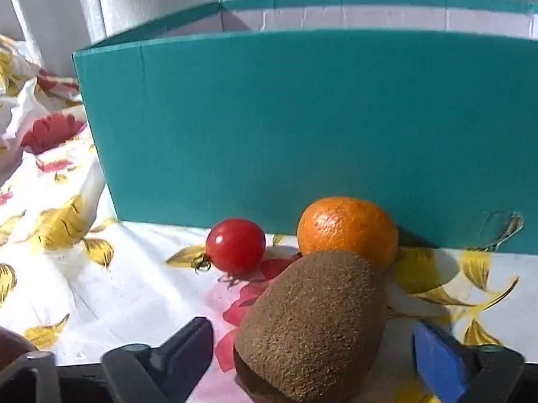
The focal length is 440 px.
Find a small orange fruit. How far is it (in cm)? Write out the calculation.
Location: (356, 225)
Opposite edges: (300, 219), (397, 241)
Apparent span = sqrt((397 - 300)^2 + (241 - 219)^2) = 99 px
Real span ≈ 4.4 cm
Depth = focal length * real span / apparent span = 440 * 4.4 / 99 = 19.6 cm
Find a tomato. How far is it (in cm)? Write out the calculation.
Location: (234, 247)
Opposite edges: (208, 236), (263, 255)
Apparent span = sqrt((263 - 208)^2 + (255 - 236)^2) = 58 px
Real span ≈ 2.8 cm
Depth = focal length * real span / apparent span = 440 * 2.8 / 58 = 21.2 cm
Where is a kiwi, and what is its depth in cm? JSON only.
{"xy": [307, 340], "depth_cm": 13.1}
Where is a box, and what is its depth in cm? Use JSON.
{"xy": [471, 116], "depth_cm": 17.4}
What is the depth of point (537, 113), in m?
0.167
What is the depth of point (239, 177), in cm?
22.0
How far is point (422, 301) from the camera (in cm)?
18.9
